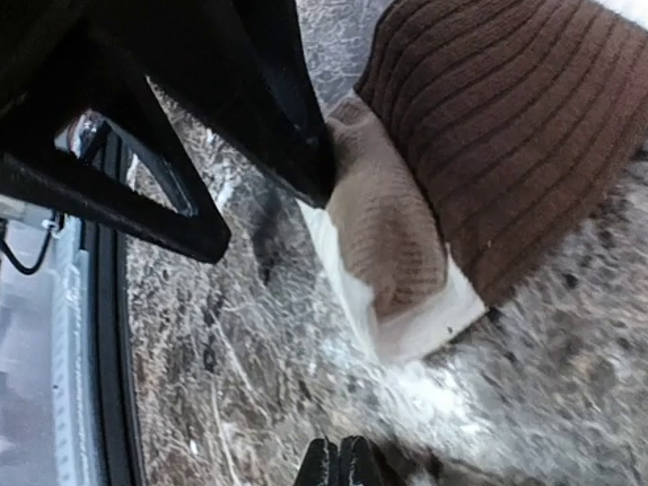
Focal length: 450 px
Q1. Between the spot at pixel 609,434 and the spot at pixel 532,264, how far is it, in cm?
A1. approx 3.6 cm

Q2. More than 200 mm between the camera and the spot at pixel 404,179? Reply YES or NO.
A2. NO

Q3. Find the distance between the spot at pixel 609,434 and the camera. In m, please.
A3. It's 0.064 m away.

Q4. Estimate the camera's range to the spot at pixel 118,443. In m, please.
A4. I'd estimate 0.183 m.

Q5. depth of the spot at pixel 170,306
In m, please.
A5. Roughly 0.177 m from the viewpoint.

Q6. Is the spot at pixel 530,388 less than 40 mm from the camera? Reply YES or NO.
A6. NO

